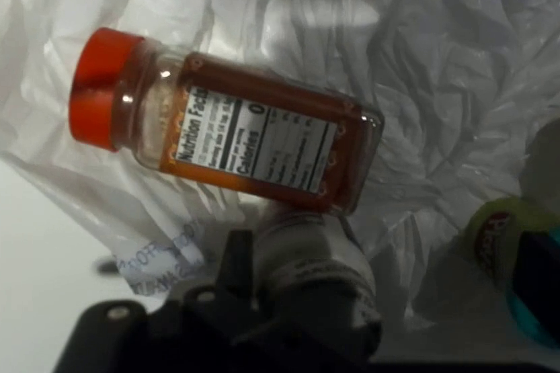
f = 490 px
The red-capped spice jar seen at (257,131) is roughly 1.7in across.
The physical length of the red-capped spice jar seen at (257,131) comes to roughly 4.2in.
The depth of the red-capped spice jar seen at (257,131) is 6.7in.
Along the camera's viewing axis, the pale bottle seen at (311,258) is 6.2in out.
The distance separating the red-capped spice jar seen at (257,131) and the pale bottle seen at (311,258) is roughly 1.8in.
